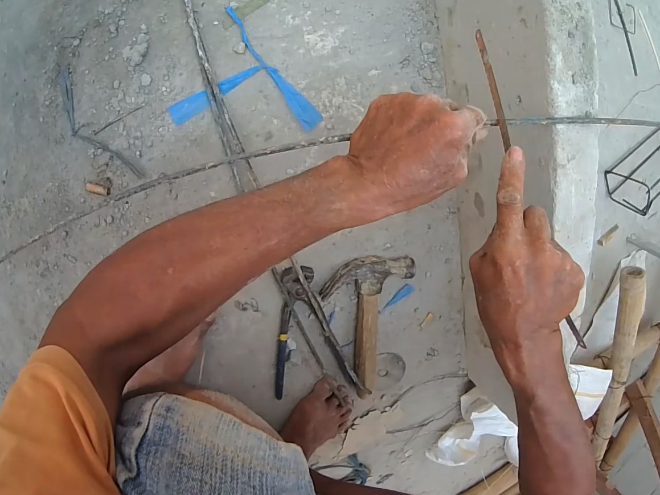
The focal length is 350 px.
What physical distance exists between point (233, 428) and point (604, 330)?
0.954 m

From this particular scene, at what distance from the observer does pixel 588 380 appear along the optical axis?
595 mm

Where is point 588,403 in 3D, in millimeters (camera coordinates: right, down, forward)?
(612, 383, 614)

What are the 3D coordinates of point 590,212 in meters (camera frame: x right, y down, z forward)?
(0.270, -0.044, 0.292)

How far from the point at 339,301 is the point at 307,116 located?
0.249 m

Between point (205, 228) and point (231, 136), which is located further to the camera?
point (231, 136)

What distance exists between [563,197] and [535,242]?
117mm

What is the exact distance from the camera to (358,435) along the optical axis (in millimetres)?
585

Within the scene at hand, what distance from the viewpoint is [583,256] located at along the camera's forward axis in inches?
12.22

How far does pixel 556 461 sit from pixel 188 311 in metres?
0.304

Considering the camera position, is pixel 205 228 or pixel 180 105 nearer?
pixel 205 228

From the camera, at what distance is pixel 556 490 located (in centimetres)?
19.8

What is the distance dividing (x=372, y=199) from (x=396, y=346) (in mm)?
370

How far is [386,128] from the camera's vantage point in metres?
0.226

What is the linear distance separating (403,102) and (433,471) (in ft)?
2.790

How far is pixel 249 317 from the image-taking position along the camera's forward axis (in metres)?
0.461

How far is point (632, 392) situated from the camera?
762 mm

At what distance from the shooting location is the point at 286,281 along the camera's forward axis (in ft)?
1.441

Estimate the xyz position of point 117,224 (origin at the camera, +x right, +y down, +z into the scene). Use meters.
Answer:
(-0.271, -0.034, 0.379)

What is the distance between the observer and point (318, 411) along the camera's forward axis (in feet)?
1.648
